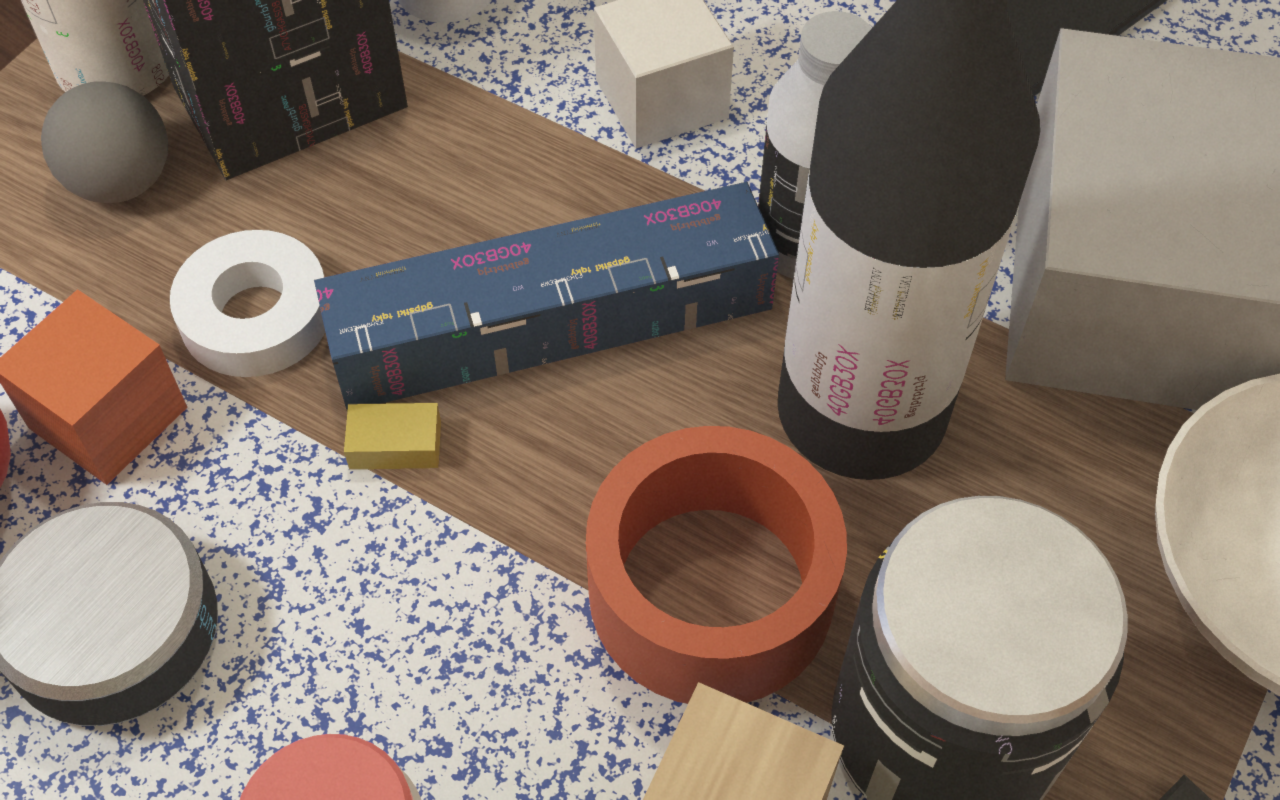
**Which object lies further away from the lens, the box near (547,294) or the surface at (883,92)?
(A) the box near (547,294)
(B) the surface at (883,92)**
(A) the box near (547,294)

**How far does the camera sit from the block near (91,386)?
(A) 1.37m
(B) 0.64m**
(B) 0.64m

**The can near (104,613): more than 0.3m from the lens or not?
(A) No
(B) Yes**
(B) Yes

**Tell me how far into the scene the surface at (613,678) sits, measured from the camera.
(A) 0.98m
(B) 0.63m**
(B) 0.63m

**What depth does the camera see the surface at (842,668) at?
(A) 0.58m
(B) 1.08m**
(A) 0.58m

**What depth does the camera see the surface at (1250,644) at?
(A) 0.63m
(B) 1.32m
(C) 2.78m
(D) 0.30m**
(A) 0.63m

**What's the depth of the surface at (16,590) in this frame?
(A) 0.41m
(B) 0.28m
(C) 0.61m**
(C) 0.61m

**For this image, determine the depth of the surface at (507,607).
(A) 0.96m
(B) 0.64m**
(B) 0.64m

